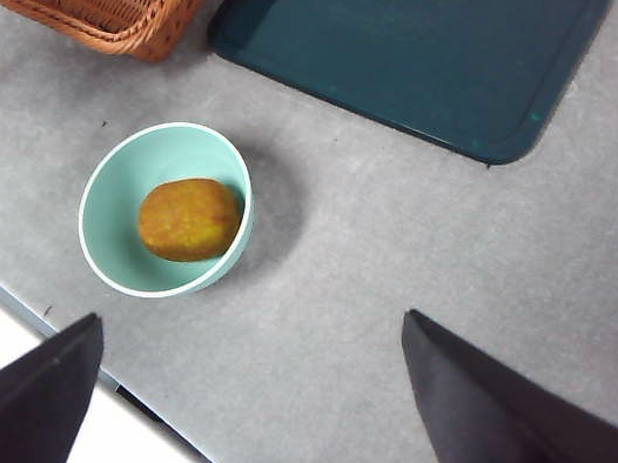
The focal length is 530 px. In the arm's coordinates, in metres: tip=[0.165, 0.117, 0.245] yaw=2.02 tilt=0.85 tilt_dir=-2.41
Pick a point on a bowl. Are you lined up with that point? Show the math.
Bowl: pixel (163, 153)
Going straight down, the gripper lands at: (366, 403)
Error right in the image ~ -0.124 m
Error up in the image ~ 0.167 m
Image right, in the arm's axes = (cos(yaw), sin(yaw)) = (cos(2.02), sin(2.02)) = (-0.434, 0.901)
Image up, in the arm's axes = (-sin(yaw), cos(yaw)) = (-0.901, -0.434)
Move = error right * image right + error up * image up = -0.124 * (-0.434, 0.901) + 0.167 * (-0.901, -0.434) = (-0.097, -0.184) m
Goal = tip + move = (0.165, 0.117) + (-0.097, -0.184) = (0.068, -0.067) m
Length of the move = sqrt((-0.097)**2 + (-0.184)**2) = 0.208 m
Lined up (within 0.02 m)? 0.208 >= 0.02, so no
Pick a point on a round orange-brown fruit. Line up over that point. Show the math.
Round orange-brown fruit: pixel (189, 217)
Going straight down, the gripper lands at: (366, 403)
Error right in the image ~ -0.095 m
Error up in the image ~ 0.108 m
Image right, in the arm's axes = (cos(yaw), sin(yaw)) = (cos(2.02), sin(2.02)) = (-0.434, 0.901)
Image up, in the arm's axes = (-sin(yaw), cos(yaw)) = (-0.901, -0.434)
Move = error right * image right + error up * image up = -0.095 * (-0.434, 0.901) + 0.108 * (-0.901, -0.434) = (-0.056, -0.132) m
Goal = tip + move = (0.165, 0.117) + (-0.056, -0.132) = (0.109, -0.015) m
Length of the move = sqrt((-0.056)**2 + (-0.132)**2) = 0.143 m
Already lined up (within 0.02 m)? 0.143 >= 0.02, so no
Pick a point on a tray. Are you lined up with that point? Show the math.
Tray: pixel (448, 39)
Going straight down, the gripper lands at: (366, 403)
Error right in the image ~ 0.081 m
Error up in the image ~ 0.245 m
Image right, in the arm's axes = (cos(yaw), sin(yaw)) = (cos(2.02), sin(2.02)) = (-0.434, 0.901)
Image up, in the arm's axes = (-sin(yaw), cos(yaw)) = (-0.901, -0.434)
Move = error right * image right + error up * image up = 0.081 * (-0.434, 0.901) + 0.245 * (-0.901, -0.434) = (-0.256, -0.033) m
Goal = tip + move = (0.165, 0.117) + (-0.256, -0.033) = (-0.091, 0.084) m
Length of the move = sqrt((-0.256)**2 + (-0.033)**2) = 0.258 m
Lined up (within 0.02 m)? 0.258 >= 0.02, so no
